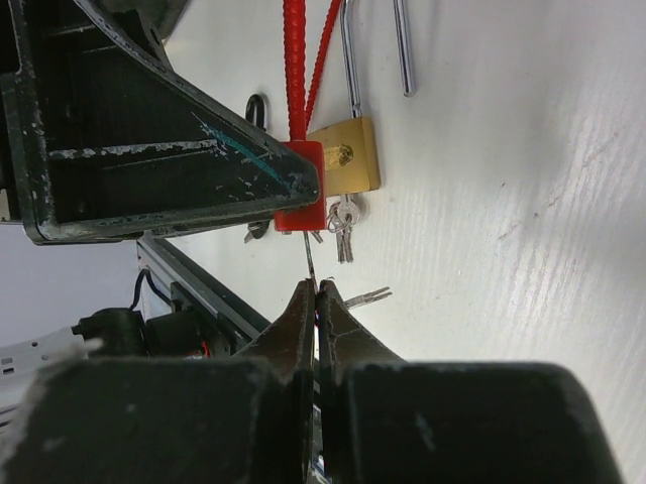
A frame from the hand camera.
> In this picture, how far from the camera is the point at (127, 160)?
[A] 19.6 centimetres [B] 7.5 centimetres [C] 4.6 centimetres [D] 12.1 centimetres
[D]
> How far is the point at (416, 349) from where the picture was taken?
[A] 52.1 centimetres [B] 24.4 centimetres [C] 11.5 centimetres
[B]
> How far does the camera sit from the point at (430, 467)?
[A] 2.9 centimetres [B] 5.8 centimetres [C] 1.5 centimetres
[A]
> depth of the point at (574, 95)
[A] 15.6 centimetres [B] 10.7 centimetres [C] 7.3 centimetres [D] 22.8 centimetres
[A]
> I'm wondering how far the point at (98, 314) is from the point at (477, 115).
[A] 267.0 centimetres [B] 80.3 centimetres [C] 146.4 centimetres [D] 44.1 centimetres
[D]
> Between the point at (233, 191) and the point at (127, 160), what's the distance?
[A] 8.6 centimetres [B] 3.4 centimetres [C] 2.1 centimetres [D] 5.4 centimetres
[B]
